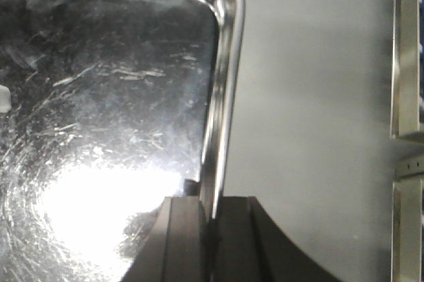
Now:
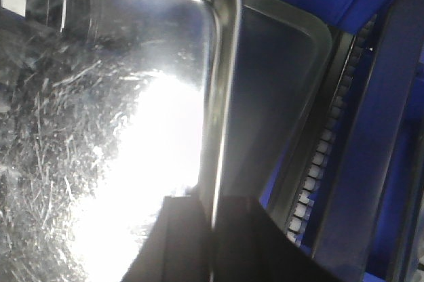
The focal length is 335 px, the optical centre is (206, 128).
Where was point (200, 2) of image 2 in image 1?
[201, 2]
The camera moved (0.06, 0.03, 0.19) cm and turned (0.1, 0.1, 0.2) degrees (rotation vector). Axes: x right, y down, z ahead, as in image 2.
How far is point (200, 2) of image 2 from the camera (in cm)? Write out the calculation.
Match in image 1: (201, 2)
Lens distortion: small
With the camera's turn undone = (201, 2) rotated by (-0.1, -0.1, -0.2) degrees = (200, 3)
Shift in y = 3 - 2 = 1 px, too small to triangulate
Depth ≈ 20.5 cm
